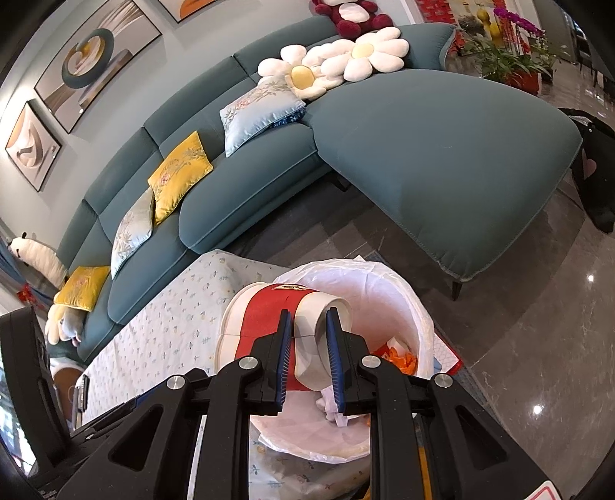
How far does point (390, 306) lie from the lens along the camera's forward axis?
0.323 metres

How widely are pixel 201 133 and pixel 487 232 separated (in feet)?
4.663

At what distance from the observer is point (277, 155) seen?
87.3 centimetres

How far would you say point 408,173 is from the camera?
0.461 metres

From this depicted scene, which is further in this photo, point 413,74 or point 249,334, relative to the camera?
point 413,74

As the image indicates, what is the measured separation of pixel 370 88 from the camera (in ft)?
2.576

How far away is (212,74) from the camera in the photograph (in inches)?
41.33

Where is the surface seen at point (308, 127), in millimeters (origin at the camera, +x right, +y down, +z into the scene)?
(-4, -537, 877)

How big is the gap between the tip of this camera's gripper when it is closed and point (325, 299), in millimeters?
16

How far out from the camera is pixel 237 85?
3.699 ft

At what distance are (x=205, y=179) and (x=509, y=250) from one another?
4.148 ft

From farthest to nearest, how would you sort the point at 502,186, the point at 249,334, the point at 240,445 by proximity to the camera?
1. the point at 502,186
2. the point at 249,334
3. the point at 240,445

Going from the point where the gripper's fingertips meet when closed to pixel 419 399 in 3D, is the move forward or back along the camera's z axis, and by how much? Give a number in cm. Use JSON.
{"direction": "back", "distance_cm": 6.4}

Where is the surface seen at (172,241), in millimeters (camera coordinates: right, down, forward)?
(-604, -74, 927)

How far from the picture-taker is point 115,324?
39.10 inches

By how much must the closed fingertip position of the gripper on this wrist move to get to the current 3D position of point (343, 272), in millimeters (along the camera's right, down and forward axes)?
(45, -18, 192)

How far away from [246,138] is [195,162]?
28.2cm

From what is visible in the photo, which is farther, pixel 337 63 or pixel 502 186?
pixel 337 63

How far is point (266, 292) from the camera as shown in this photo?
0.528 ft

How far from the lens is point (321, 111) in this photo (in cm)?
86.1

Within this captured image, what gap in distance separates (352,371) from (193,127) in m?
1.522

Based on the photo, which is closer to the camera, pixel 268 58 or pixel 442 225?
pixel 442 225

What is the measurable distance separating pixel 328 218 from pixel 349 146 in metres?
0.475

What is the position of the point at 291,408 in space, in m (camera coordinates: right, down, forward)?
(-0.027, 0.232, 0.318)

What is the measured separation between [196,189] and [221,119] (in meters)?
0.479

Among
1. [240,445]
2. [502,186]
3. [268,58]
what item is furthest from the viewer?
[268,58]

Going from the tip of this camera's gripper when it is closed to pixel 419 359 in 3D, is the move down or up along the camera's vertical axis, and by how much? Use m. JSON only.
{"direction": "down", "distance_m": 0.066}
